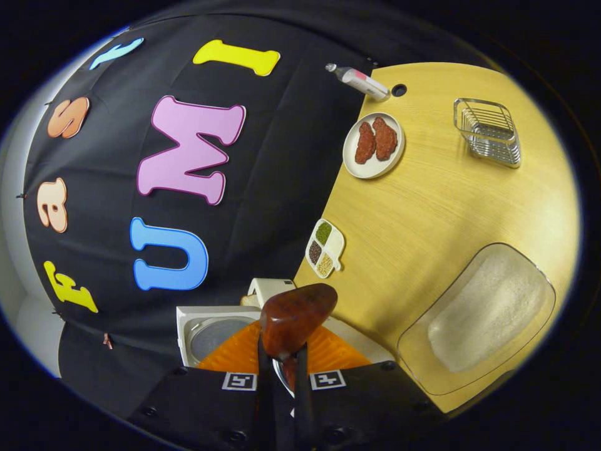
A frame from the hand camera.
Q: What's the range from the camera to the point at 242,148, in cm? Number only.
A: 56.6
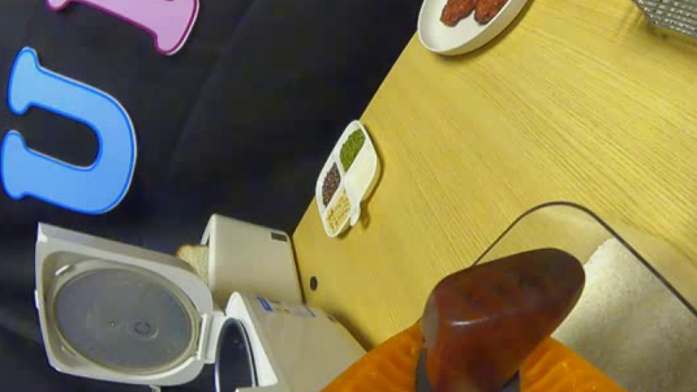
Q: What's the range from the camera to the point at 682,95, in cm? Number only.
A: 20.9
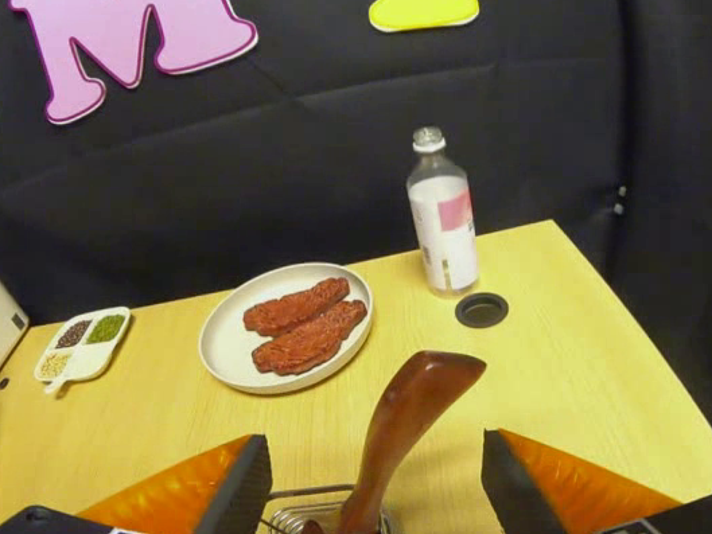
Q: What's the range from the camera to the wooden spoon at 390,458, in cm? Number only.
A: 16.1
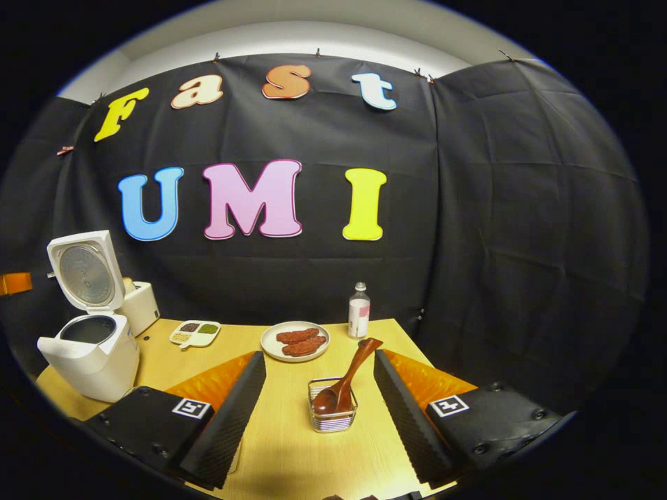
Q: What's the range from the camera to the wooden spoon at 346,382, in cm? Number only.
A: 30.1
